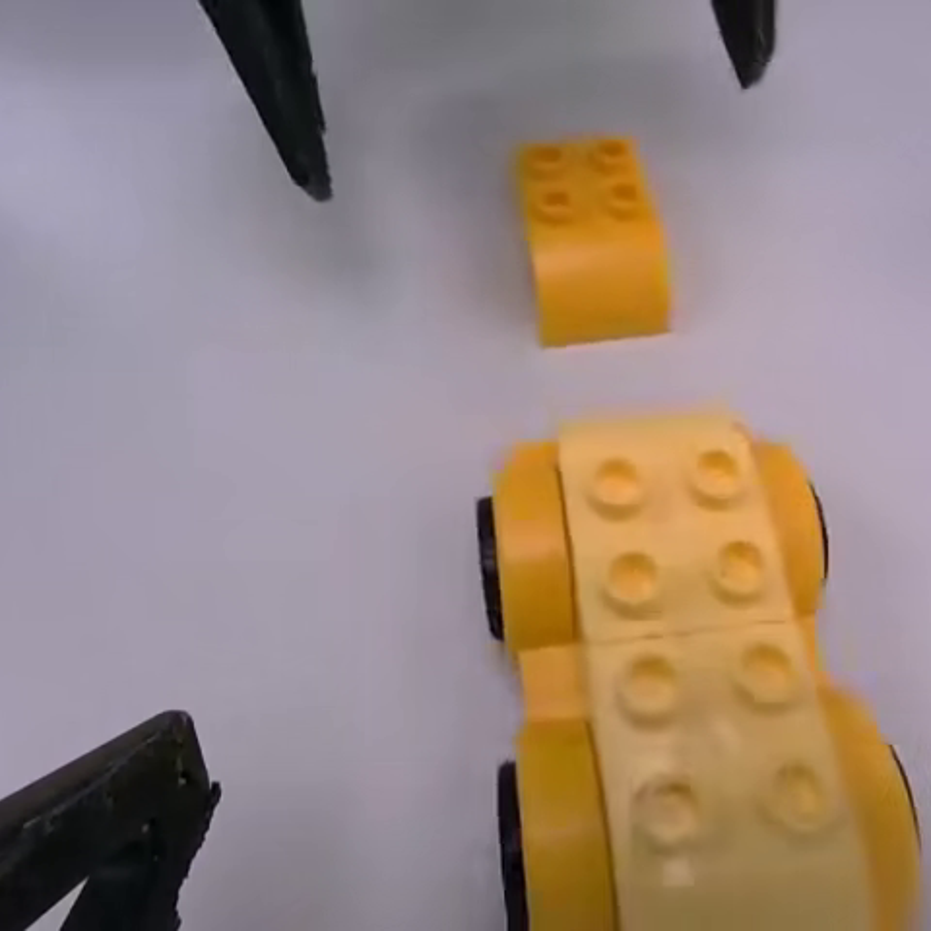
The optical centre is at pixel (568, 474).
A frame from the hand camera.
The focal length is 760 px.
Operator: How far is the car from the closed-fingertip point along each camera axis (x right, y down, z forward)? Report x, y, z in inches, measured from the fingertips.
Robot: (0.7, -0.3, 0.5)
